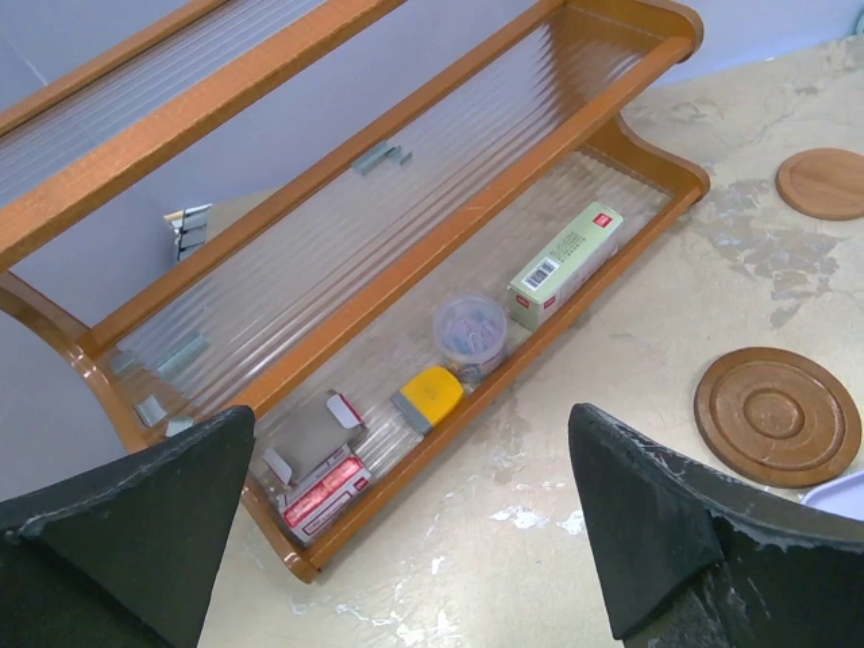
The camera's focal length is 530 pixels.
**Question:** so is the rack at (x=307, y=303) left of the tool tip or what
True or false?
**Answer:** true

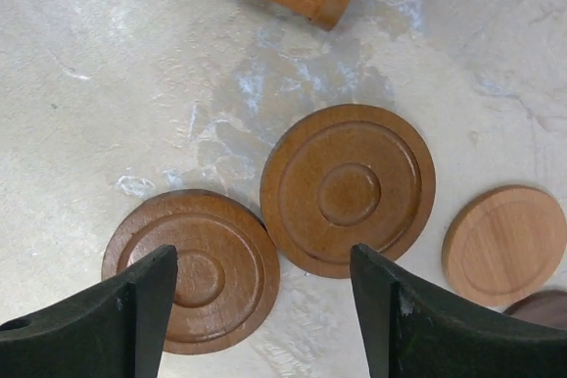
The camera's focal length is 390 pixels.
**Question:** so is the light orange coaster at (x=504, y=248) left of the tool tip or what
True or false?
**Answer:** false

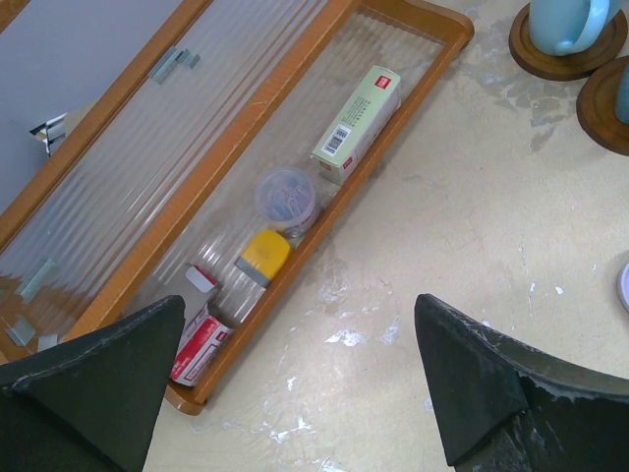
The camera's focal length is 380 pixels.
**Question:** so is the dark coaster at (x=600, y=122) left of the tool tip or what
True or false?
**Answer:** false

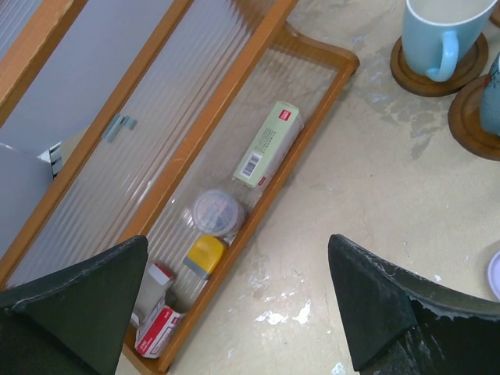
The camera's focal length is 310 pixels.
**Question:** so is the white-and-blue cup at (x=441, y=29) left of the tool tip or what
True or false?
**Answer:** false

